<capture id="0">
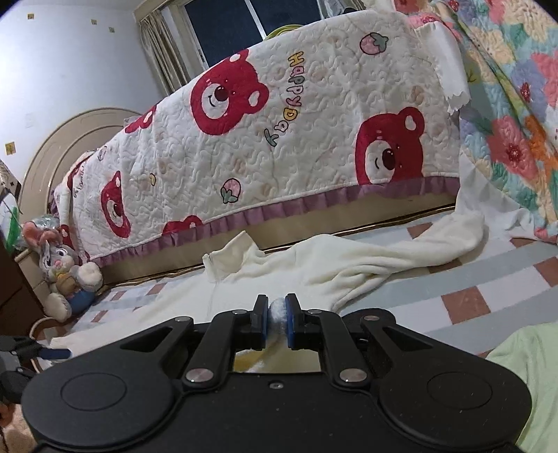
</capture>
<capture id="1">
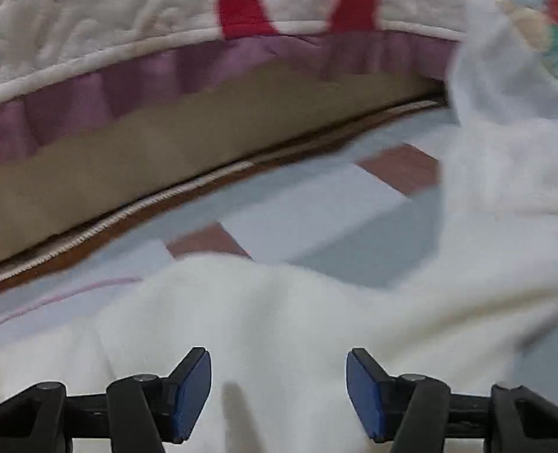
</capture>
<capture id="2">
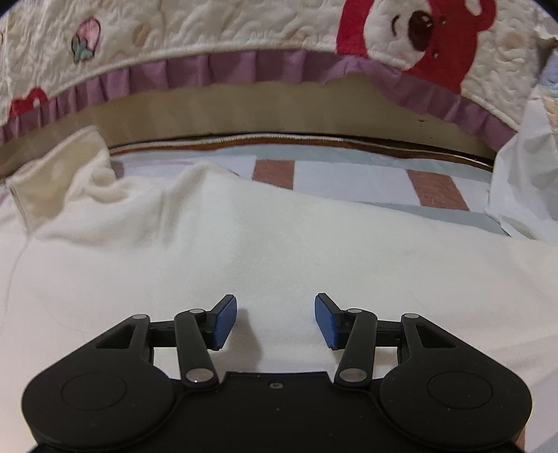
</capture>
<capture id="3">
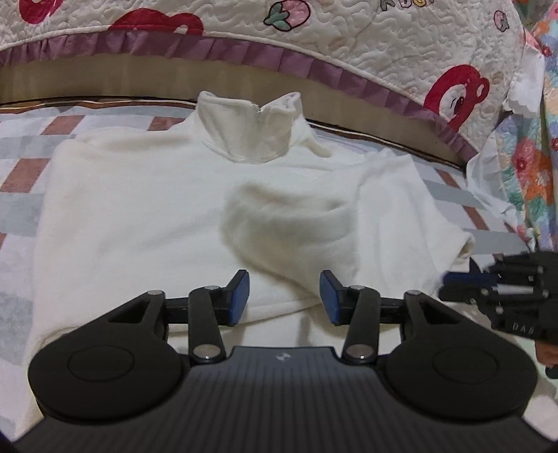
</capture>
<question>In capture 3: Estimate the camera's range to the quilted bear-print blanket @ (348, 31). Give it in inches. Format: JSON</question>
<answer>{"value_in": 14.9}</answer>
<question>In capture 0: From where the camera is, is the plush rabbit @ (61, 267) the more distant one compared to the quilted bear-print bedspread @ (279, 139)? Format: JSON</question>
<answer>{"value": true}</answer>
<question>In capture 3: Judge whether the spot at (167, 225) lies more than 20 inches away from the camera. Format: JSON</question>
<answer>{"value": false}</answer>
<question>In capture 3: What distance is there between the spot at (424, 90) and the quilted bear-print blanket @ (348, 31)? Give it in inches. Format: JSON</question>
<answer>{"value_in": 9.0}</answer>
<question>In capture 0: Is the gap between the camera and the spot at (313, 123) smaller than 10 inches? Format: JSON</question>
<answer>{"value": false}</answer>
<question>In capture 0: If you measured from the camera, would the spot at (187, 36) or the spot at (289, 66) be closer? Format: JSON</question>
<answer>{"value": "spot at (289, 66)"}</answer>
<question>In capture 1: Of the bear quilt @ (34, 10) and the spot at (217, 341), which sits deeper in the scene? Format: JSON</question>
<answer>{"value": "bear quilt @ (34, 10)"}</answer>
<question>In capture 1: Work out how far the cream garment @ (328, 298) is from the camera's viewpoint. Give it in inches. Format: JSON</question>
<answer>{"value_in": 8.4}</answer>
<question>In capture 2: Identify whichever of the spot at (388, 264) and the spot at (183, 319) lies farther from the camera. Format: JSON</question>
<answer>{"value": "spot at (388, 264)"}</answer>
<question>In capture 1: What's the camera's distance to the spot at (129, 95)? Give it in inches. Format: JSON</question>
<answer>{"value_in": 12.1}</answer>
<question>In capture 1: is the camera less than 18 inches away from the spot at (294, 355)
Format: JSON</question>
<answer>{"value": true}</answer>
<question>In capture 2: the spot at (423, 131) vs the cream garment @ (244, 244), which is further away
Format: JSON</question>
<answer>{"value": "spot at (423, 131)"}</answer>
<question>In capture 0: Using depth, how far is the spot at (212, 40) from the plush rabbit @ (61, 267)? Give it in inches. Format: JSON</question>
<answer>{"value_in": 107.1}</answer>
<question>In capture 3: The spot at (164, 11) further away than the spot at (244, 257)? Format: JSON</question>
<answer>{"value": true}</answer>
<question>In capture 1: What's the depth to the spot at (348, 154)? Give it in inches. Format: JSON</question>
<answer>{"value_in": 16.1}</answer>
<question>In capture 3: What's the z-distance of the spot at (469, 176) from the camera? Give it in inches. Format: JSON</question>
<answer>{"value_in": 23.2}</answer>
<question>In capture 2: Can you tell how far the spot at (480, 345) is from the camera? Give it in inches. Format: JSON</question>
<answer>{"value_in": 5.5}</answer>
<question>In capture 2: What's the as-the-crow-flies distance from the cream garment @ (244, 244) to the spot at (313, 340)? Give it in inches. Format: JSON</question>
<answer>{"value_in": 3.4}</answer>
